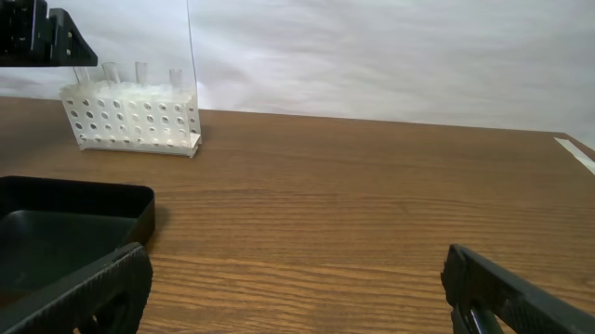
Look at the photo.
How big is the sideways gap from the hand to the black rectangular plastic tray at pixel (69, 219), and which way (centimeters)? left: 26.4
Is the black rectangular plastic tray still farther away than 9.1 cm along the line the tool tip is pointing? yes
